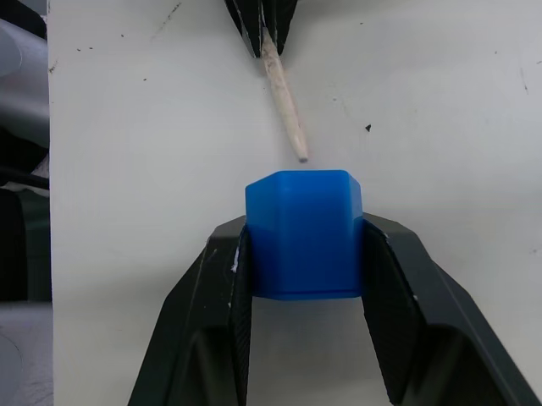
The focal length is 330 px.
Q1. How wide is the small blue plastic block where the fingers would close on it, in centimeters? Tell me briefly.
A1. The small blue plastic block is roughly 2.8 centimetres across.

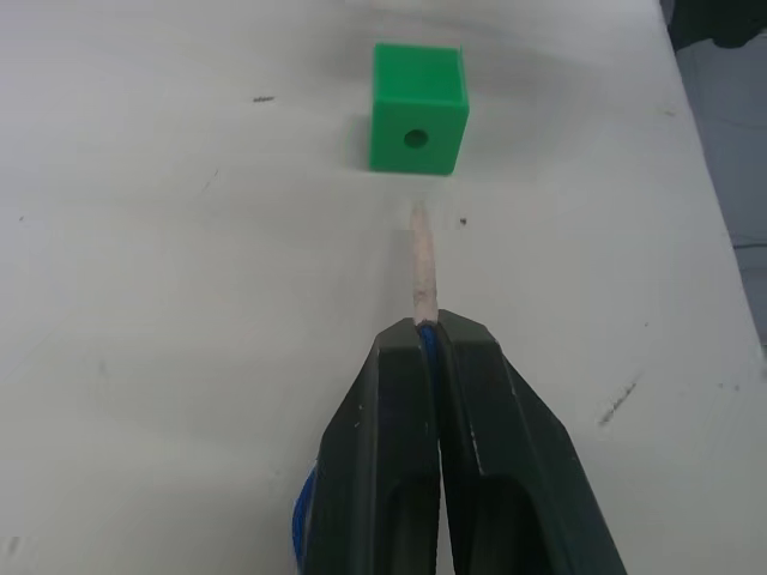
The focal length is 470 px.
Q2. How wide is the green block where the fingers would close on it, in centimeters? Tell me briefly.
A2. The green block is roughly 2.8 centimetres across.

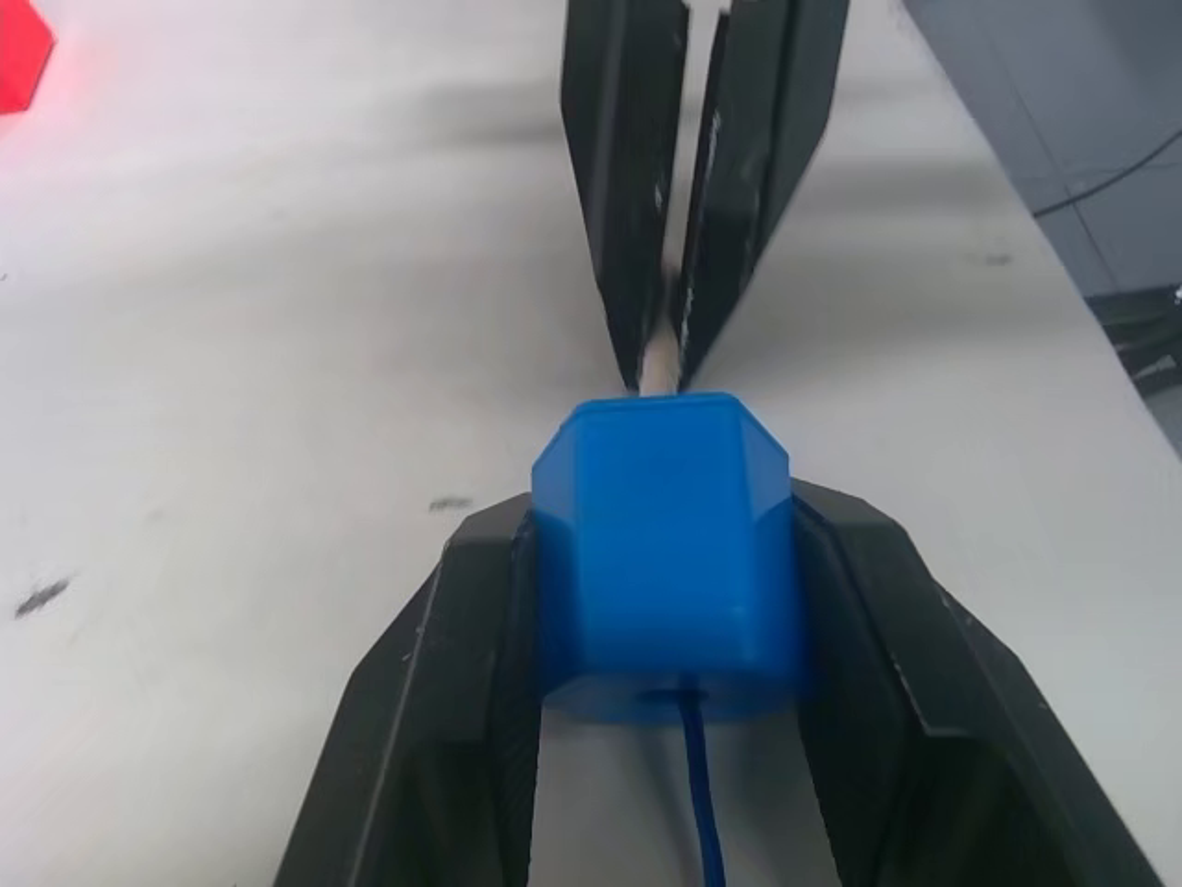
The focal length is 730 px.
Q3. How wide is the blue block where the fingers would close on it, in centimeters? Tell me briefly.
A3. The blue block is roughly 2.8 centimetres across.

